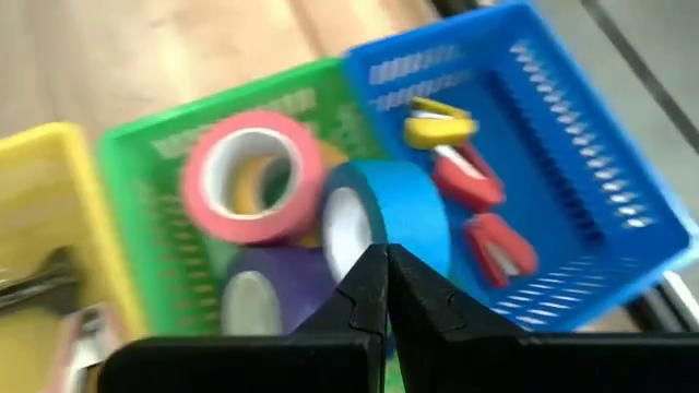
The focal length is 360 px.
Q: Let me know how far beyond the surface at (430, 341) the surface at (418, 180) sits along the viewing direction. Report lengths in inches. Format: JSON
A: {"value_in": 2.4}
Q: How far away does the tape at (384, 223) sit from the point where this was shot? Report lengths in inches. Format: JSON
A: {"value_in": 4.4}
Q: The surface at (68, 299) is how far from the camera? Report lengths in inches. Format: JSON
A: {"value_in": 6.7}
Q: Identify the one closer to the camera: the surface at (573, 106) or the surface at (250, 266). Format: JSON
A: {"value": "surface at (250, 266)"}
Q: Can you tell how far the surface at (274, 231) is from the camera? Report lengths in inches. Format: JSON
A: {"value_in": 5.6}
Q: What depth would a depth sensor at the camera report for the surface at (392, 170)? Report lengths in inches. Format: JSON
A: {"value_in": 4.9}
